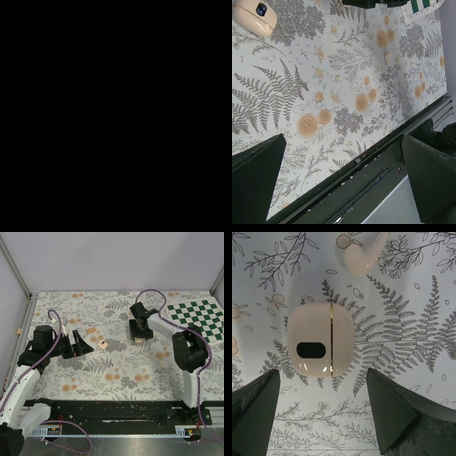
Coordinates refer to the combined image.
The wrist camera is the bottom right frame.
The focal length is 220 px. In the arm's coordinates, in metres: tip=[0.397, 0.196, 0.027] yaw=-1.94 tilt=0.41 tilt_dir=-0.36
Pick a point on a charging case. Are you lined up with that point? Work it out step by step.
Charging case: at (321, 347)
Spot straight below the gripper: (322, 373)
Offset right in the image ≈ -0.001 m
Offset up in the image ≈ 0.022 m
Image right, in the arm's axes = (cos(yaw), sin(yaw)) = (cos(-1.94), sin(-1.94)) = (-0.361, -0.933)
Image up, in the arm's axes = (-sin(yaw), cos(yaw)) = (0.933, -0.361)
Move = offset right × image right + offset up × image up = -0.001 × (-0.361, -0.933) + 0.022 × (0.933, -0.361) = (0.021, -0.007) m
Target = tip + move = (0.397, 0.196) + (0.021, -0.007) = (0.418, 0.189) m
Distance to move = √(0.021² + (-0.007)²) = 0.022 m
Lined up (within 0.02 m)? 0.022 ≥ 0.02, so no
